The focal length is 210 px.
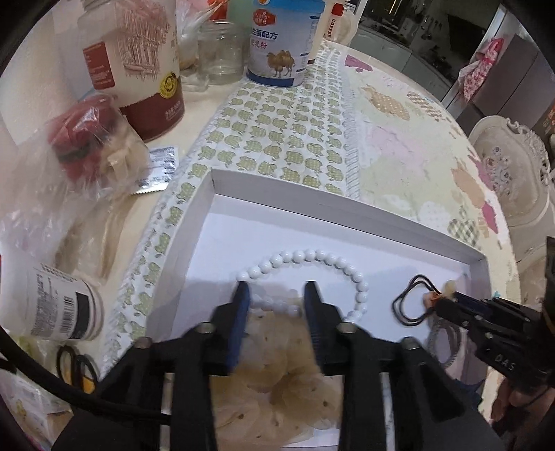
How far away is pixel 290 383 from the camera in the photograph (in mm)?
105

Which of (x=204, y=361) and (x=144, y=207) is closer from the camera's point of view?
(x=204, y=361)

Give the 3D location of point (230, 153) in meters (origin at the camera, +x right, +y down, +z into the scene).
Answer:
(-0.049, -0.082, 0.205)

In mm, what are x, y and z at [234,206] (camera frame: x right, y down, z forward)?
(-37, -22, 178)

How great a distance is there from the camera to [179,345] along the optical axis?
0.066 meters

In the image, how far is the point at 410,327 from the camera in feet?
0.513

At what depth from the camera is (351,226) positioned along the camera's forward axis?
0.608 feet

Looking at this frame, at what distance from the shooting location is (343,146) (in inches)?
9.38

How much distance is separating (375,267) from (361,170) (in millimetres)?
116

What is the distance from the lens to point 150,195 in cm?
17.5

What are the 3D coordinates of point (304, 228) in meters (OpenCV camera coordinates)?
(0.023, -0.004, 0.180)

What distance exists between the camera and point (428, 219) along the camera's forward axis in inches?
8.57

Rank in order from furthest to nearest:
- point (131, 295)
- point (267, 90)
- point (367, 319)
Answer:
point (267, 90), point (367, 319), point (131, 295)

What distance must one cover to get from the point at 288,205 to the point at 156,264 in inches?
4.68

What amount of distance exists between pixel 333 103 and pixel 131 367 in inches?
14.34

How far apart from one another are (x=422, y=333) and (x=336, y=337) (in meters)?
0.153

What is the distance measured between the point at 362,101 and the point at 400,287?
0.318 meters

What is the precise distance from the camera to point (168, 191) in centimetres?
17.8

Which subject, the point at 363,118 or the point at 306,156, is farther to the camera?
the point at 363,118

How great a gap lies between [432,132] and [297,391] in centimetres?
50.0

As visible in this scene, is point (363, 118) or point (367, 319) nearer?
point (367, 319)

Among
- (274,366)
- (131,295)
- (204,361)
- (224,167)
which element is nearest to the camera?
(204,361)

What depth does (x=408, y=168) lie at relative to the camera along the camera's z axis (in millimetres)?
249
